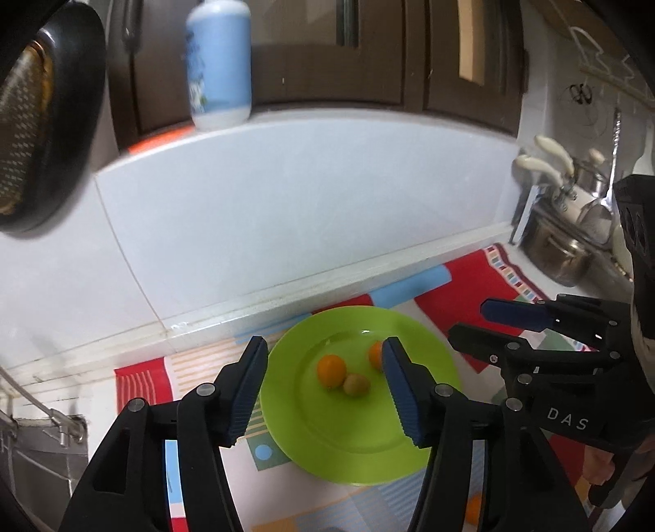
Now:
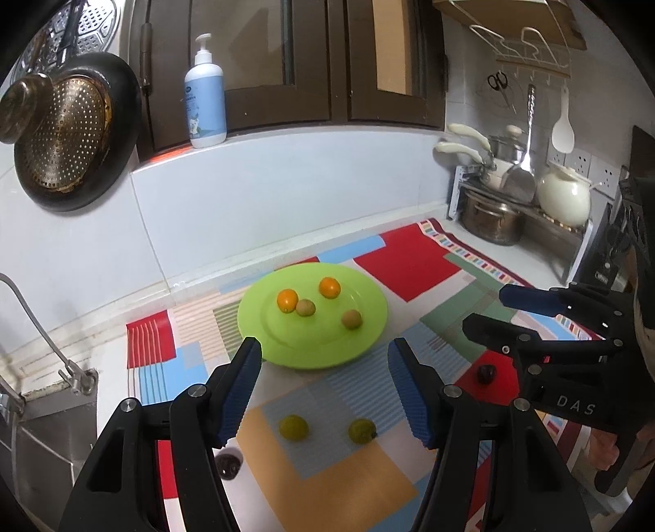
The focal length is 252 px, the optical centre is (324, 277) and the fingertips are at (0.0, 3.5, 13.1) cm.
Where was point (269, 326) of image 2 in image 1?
[302, 399]
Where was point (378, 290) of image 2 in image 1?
[442, 348]
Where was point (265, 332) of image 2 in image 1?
[296, 408]
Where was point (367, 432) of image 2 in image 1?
out of view
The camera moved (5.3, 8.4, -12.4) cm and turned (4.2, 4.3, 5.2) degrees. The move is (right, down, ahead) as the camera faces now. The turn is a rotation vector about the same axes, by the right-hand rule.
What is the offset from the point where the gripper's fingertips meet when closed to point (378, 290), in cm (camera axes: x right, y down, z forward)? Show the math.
Same point in image 1: (442, 348)
Lens distortion: too large to triangulate
Depth by eye ≈ 38.6 cm
Right of the camera = (x − centre x) × depth ÷ focal length = (378 − 324) × 38.6 ÷ 252 = 8.3 cm
Down from the camera = (y − centre y) × depth ÷ focal length = (290 − 277) × 38.6 ÷ 252 = 2.0 cm
From the fingertips = (right, down, depth) − fingertips = (8.3, 2.0, 38.6) − (0.0, 3.5, 13.1) = (8.3, -1.5, 25.5) cm
Between the fingers? no
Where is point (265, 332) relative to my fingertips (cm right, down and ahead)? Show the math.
Same point in image 1: (296, 408)
Lens distortion: too large to triangulate
Depth by eye ≈ 33.4 cm
Right of the camera ≈ -8.1 cm
Down from the camera ≈ 7.5 cm
From the fingertips = (right, down, depth) − fingertips = (-8.1, 7.5, 33.4) − (0.0, 3.5, 13.1) = (-8.1, 4.0, 20.3) cm
Between the fingers? no
